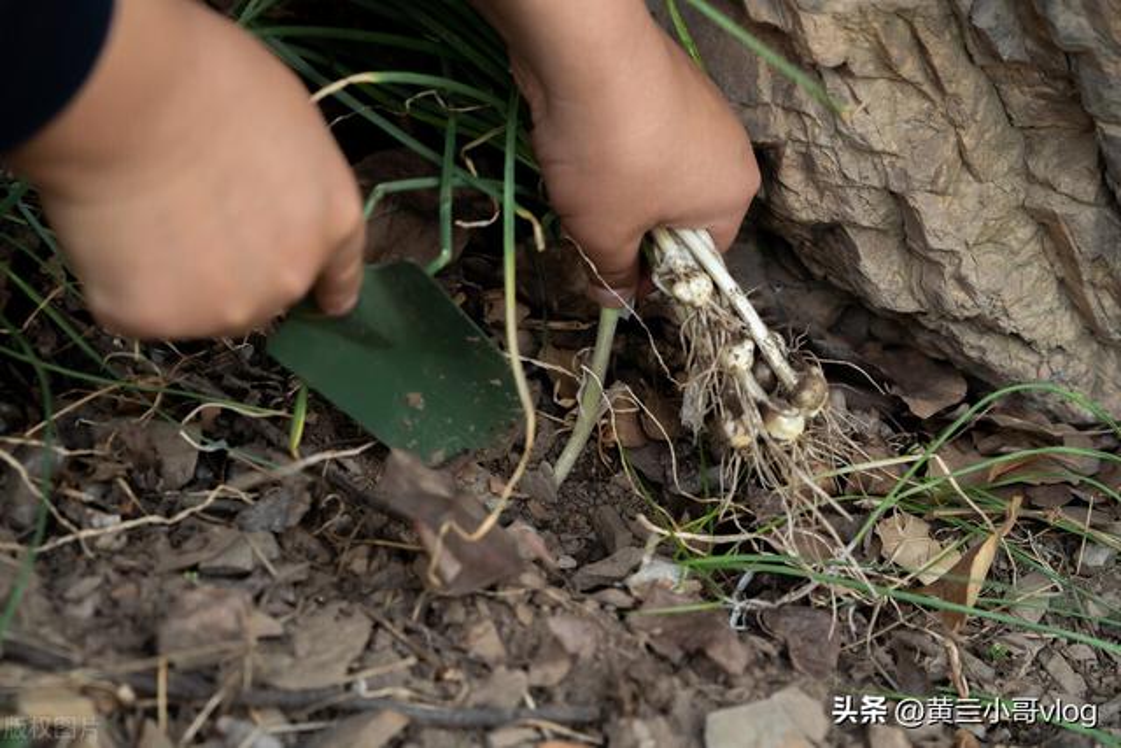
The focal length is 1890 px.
Actual length of the twig at <423, 710>, please. Reply in plain English.
Approximately 4.8 in.
The plant root less wide than 5 in?
yes
the twig at <423, 710> how wide
Reply in plain English.
Maybe 0.2 in.
From this photo, how wide is the green stem at <589, 396>? Reply in plain English.
That'd be about 0.3 in.
Based on this photo, what's the distance between the garden trowel at <403, 365> and the twig at <423, 710>? Reply in plain English.
The distance is about 5.5 in.
